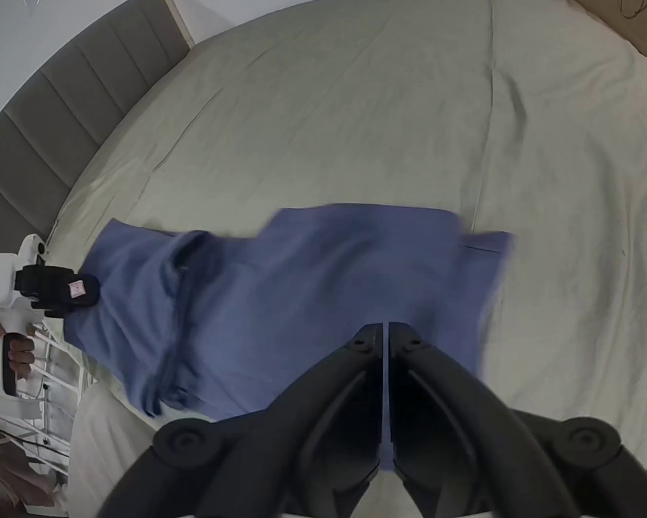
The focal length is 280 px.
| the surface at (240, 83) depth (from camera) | 18.4 inches. |
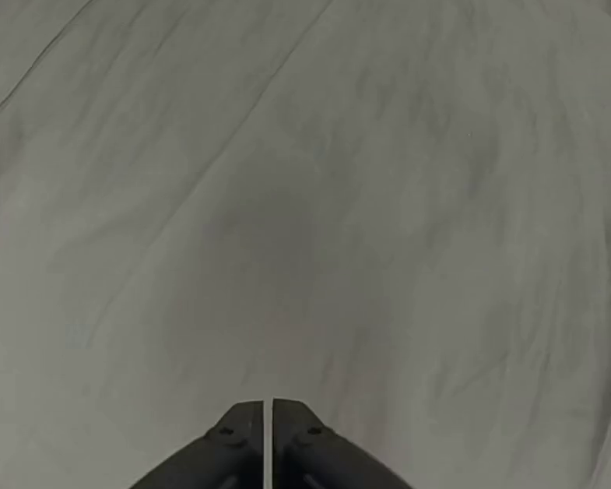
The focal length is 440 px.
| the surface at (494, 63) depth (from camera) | 9.4 inches. |
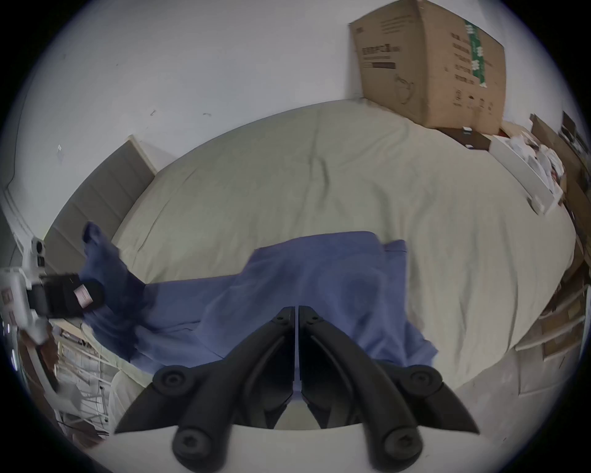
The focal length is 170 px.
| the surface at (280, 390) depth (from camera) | 2.7 inches. |
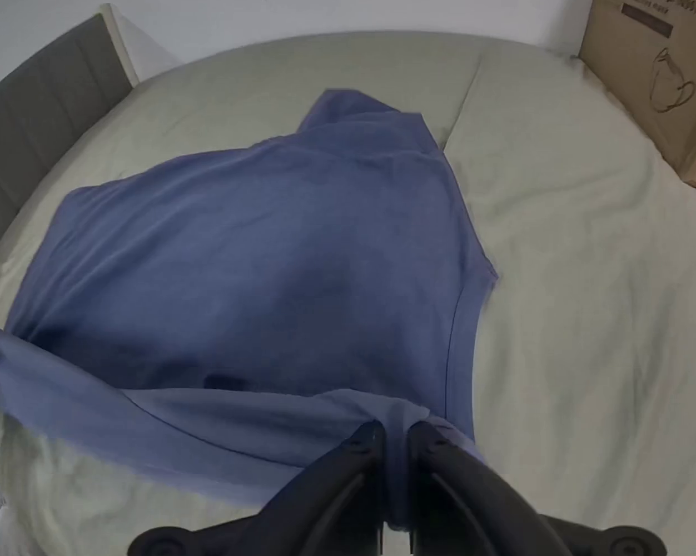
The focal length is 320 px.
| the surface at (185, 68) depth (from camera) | 30.8 inches. |
